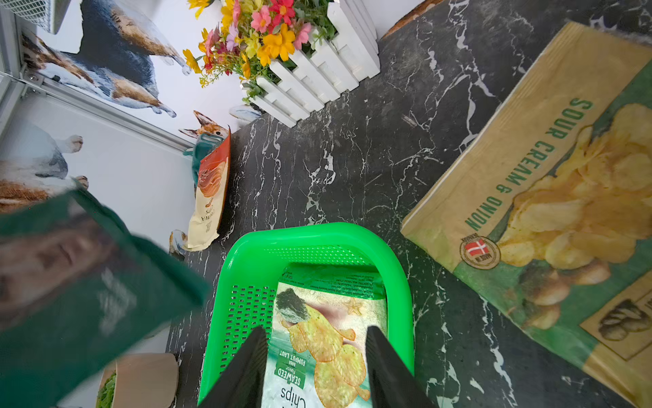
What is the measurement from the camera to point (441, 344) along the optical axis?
8.73 inches

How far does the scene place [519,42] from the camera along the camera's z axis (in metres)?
0.241

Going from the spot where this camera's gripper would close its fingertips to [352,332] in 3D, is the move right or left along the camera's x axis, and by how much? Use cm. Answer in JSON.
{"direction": "right", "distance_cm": 3.9}

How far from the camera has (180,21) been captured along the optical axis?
41.2cm

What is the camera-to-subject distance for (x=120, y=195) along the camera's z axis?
65.1 cm

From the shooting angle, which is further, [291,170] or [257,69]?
[291,170]

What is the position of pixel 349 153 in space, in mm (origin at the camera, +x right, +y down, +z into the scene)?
(53, -78, 358)

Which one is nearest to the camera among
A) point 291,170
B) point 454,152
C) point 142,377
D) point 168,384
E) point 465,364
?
point 465,364

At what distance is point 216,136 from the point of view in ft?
2.452

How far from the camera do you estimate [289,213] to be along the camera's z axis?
1.379ft

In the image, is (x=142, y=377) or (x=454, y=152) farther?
(x=142, y=377)

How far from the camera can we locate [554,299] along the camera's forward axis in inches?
6.13

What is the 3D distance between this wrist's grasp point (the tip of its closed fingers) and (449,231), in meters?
0.181

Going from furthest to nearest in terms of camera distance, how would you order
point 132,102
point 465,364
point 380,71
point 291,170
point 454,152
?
point 132,102 → point 291,170 → point 380,71 → point 454,152 → point 465,364

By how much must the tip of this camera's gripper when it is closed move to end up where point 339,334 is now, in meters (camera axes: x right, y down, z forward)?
(0.026, 0.086, 0.168)

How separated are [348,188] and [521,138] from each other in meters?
0.197

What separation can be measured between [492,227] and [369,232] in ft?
0.371

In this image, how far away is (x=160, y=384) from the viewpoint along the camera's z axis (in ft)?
1.659

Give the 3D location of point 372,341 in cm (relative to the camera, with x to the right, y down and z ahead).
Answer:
(2.2, 4.9, 9.0)

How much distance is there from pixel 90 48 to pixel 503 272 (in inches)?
30.40

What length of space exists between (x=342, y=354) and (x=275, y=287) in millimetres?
148

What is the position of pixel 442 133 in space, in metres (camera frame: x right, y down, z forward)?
(0.150, -0.081, 0.271)

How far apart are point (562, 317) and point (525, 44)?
0.248m

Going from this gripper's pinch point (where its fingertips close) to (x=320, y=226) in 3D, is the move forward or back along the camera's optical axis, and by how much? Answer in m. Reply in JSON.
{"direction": "forward", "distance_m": 0.140}

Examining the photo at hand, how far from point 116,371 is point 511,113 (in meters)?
0.750

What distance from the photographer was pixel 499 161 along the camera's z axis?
0.218 meters

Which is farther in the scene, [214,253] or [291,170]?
[214,253]
